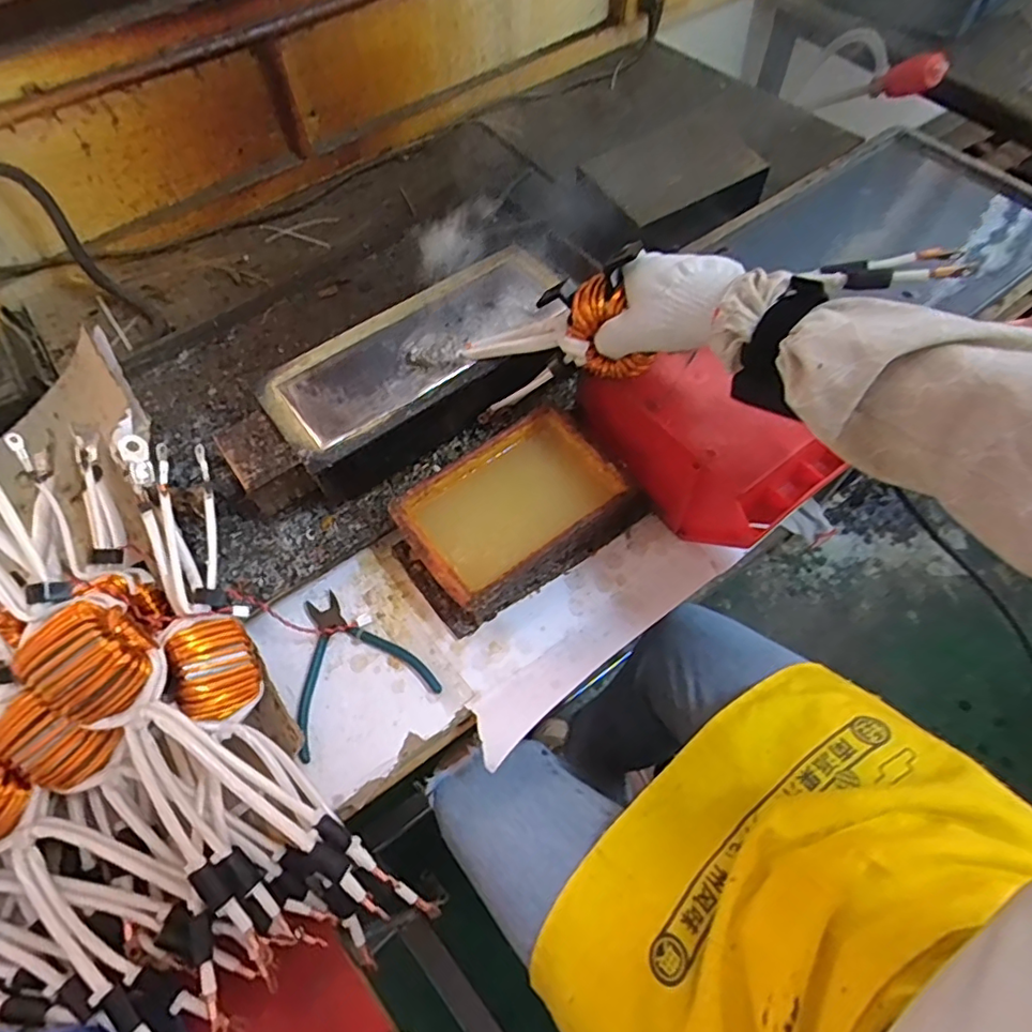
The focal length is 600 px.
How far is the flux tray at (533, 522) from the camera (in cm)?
58.6
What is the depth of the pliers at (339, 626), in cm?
54.8
